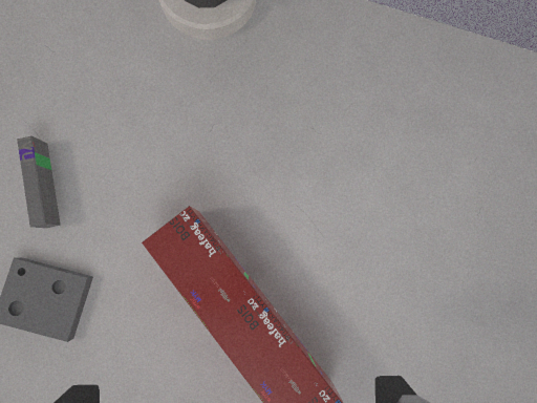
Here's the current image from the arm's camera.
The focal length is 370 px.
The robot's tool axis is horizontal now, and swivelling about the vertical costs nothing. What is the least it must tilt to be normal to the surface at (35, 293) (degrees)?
90
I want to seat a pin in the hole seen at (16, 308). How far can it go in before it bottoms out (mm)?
4
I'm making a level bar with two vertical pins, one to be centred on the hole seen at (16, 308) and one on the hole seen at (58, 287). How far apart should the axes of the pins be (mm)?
37
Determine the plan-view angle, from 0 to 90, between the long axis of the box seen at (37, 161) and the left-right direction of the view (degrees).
78
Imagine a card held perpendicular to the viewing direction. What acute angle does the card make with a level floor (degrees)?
7
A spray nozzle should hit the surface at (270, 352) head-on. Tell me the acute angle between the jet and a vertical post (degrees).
0
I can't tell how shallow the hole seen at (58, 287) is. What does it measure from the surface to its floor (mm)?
4
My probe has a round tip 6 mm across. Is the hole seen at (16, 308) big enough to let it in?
yes
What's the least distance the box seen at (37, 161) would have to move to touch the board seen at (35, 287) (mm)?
29
